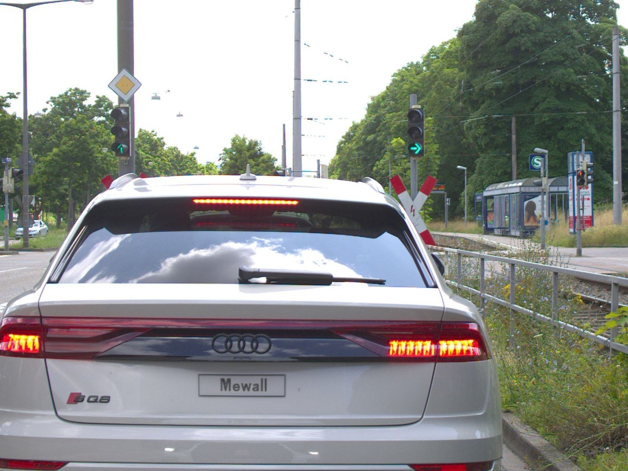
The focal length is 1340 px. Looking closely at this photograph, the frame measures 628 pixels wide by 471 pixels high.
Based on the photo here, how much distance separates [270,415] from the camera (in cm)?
455

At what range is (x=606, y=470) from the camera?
24.1 ft

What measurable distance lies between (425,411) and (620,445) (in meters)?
3.52

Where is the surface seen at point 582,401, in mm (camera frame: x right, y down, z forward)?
(1601, 983, 8017)

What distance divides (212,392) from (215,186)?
111 centimetres

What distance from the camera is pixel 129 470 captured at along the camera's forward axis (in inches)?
175

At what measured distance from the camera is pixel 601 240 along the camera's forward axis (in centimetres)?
5239

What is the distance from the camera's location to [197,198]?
4995 mm

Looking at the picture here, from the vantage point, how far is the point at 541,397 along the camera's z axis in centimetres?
806

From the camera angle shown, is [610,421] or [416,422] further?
[610,421]

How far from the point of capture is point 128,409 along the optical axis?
178 inches

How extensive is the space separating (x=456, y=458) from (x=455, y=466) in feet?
0.11

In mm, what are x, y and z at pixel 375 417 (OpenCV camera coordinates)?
(207, 608, 4532)

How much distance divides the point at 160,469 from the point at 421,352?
1.00 metres

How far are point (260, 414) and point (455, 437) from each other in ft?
2.20

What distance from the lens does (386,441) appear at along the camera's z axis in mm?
4504

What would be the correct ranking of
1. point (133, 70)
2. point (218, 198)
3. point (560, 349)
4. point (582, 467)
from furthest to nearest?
point (133, 70), point (560, 349), point (582, 467), point (218, 198)

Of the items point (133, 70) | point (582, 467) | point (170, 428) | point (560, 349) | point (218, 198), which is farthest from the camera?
point (133, 70)

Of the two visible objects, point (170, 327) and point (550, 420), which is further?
point (550, 420)

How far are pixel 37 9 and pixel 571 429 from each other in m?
49.9

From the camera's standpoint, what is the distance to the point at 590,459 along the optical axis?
7643 mm

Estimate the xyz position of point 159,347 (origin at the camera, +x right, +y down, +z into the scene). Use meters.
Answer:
(-0.52, 0.37, 4.51)

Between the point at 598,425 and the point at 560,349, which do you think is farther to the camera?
the point at 560,349
